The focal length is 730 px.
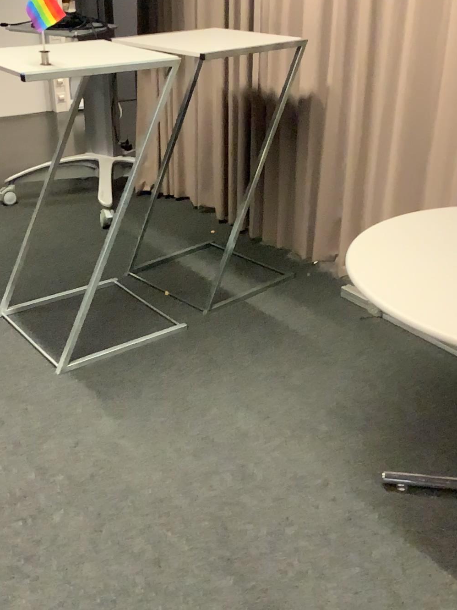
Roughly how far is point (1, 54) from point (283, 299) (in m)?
1.57

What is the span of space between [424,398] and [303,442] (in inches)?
20.7

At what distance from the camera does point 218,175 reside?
13.5ft

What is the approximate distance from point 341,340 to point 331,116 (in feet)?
3.36

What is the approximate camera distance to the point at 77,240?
3899 mm

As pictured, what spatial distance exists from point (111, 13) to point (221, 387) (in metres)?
2.36

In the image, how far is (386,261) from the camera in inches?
75.0

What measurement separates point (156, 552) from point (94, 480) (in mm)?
354

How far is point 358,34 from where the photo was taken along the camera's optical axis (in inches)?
118

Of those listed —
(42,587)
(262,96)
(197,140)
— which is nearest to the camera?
(42,587)

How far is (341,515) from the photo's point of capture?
6.84 feet

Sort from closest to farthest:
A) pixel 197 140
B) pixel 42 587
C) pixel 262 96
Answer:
pixel 42 587, pixel 262 96, pixel 197 140

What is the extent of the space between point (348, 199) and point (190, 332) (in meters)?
0.98

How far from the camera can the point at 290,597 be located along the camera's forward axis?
1822mm

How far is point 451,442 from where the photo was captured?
7.86 feet

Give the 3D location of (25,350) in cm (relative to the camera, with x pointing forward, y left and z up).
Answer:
(287, 80, -18)

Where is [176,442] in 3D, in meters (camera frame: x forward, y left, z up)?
(2.38, 0.17, -0.45)

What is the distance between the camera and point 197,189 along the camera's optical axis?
426cm

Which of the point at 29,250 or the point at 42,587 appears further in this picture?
the point at 29,250

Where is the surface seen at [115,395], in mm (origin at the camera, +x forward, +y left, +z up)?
(2615, 407, -323)

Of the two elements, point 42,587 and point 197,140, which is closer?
point 42,587

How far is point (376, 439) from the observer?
94.6 inches
